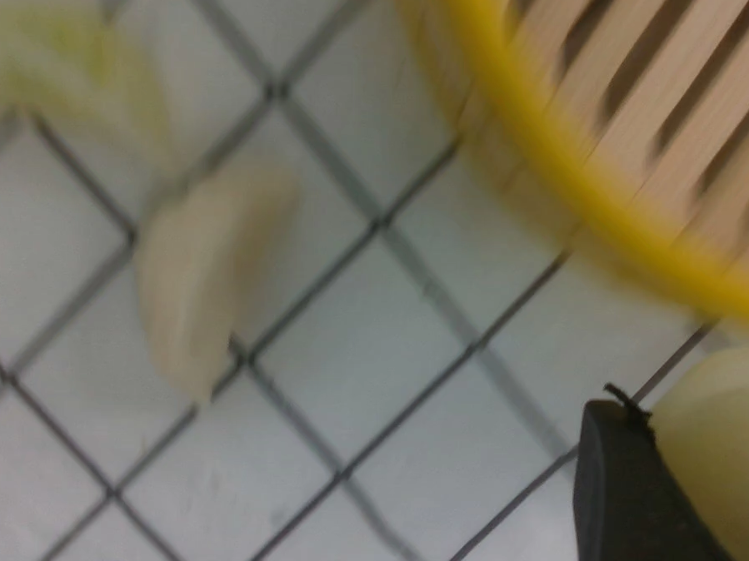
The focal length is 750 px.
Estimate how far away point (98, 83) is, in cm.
17.8
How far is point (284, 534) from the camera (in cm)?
20.5
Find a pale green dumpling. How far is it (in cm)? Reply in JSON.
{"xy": [747, 454], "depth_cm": 11.0}
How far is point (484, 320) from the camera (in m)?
0.196
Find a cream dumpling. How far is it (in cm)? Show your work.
Position in the image: (205, 278)
Edge pixels: (156, 367), (247, 156)
Size in pixels = √((247 - 156)² + (367 - 156)²) = 230 px
Real size ≈ 5.9 cm
Distance = focal length × real size / size in pixels = 750 × 5.9 / 230 = 19.2 cm
